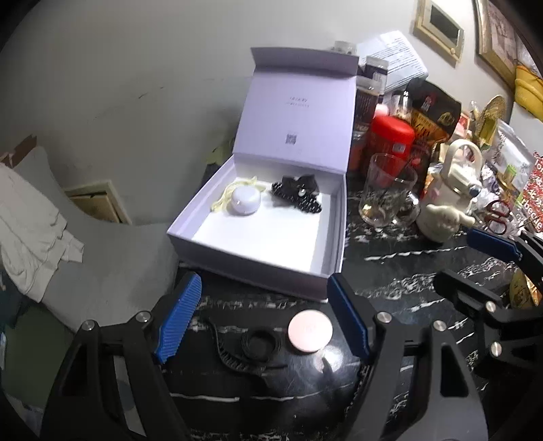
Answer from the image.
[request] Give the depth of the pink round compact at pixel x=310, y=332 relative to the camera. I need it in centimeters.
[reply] 20.1 cm
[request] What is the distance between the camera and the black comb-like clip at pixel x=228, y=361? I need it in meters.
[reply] 0.180 m
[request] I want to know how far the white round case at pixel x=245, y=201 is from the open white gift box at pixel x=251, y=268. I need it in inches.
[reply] 5.1 in
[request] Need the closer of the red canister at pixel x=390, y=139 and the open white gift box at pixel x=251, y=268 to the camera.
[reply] the open white gift box
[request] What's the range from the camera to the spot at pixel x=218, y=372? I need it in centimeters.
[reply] 18.3 cm
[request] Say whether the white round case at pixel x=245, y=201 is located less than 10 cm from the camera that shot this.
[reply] no
